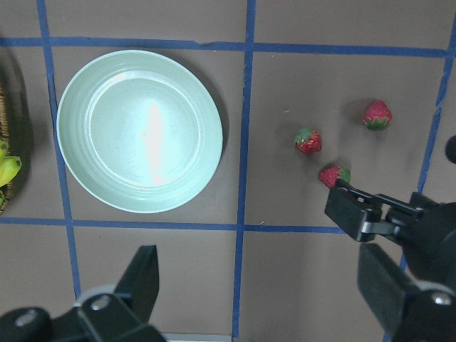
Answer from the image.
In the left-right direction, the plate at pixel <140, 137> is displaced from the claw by 136 mm left.
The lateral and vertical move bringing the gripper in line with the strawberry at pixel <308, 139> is 72 mm right and 25 mm up.
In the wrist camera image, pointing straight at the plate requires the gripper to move up.
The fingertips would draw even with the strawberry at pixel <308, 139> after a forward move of 253 mm.
